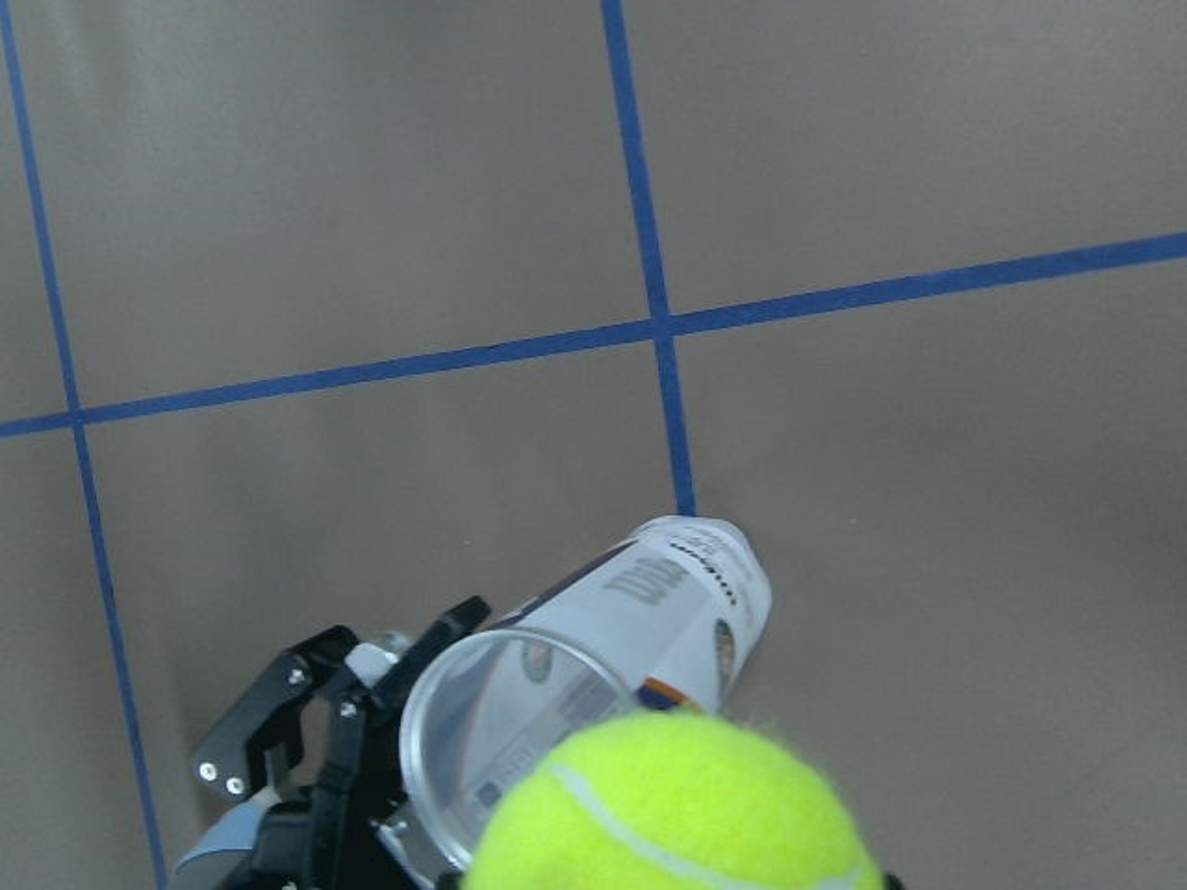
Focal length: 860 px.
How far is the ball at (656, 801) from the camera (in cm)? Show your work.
Real size ≈ 5.8 cm
Endpoints: (501, 801), (839, 801)
Apparent size = 839 − 501 = 338 px
Distance = focal length × real size ÷ apparent size = 860 × 5.8 ÷ 338 = 14.8 cm
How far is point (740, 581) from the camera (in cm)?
35.3
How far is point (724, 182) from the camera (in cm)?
39.8
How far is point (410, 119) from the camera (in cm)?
44.8
